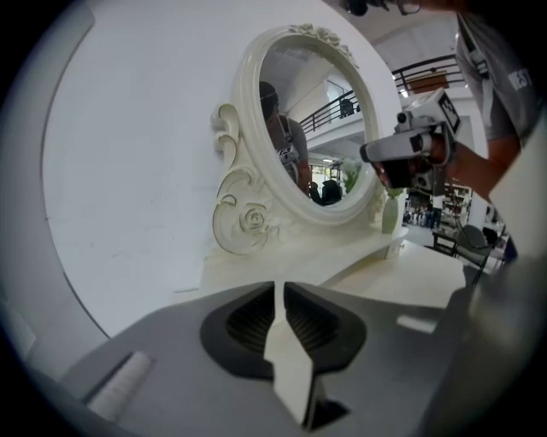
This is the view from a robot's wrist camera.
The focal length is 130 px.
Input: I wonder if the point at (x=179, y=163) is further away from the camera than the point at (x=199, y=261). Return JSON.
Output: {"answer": false}
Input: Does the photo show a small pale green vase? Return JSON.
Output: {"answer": true}
